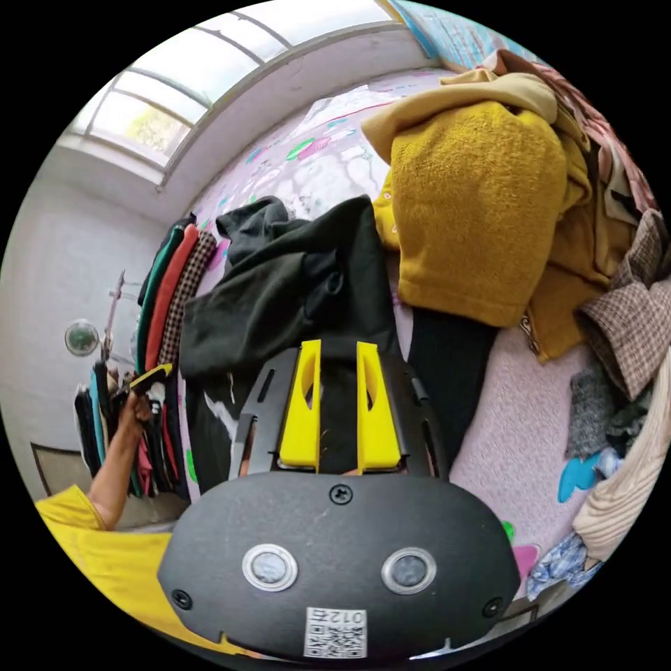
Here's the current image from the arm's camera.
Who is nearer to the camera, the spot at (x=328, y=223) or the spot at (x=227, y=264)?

The spot at (x=328, y=223)

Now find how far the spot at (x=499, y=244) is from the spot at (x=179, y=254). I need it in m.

Around 0.81 meters

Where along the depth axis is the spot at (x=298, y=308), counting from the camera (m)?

Around 0.28 meters

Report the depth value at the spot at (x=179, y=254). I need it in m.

Around 0.50 meters

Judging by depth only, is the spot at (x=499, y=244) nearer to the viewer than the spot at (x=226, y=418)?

Yes

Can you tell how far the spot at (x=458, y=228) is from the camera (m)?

Around 0.13 meters

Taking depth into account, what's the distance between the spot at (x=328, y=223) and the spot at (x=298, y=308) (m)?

Around 0.13 meters

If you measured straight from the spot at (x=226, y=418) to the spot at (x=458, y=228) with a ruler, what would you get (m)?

Around 0.50 meters

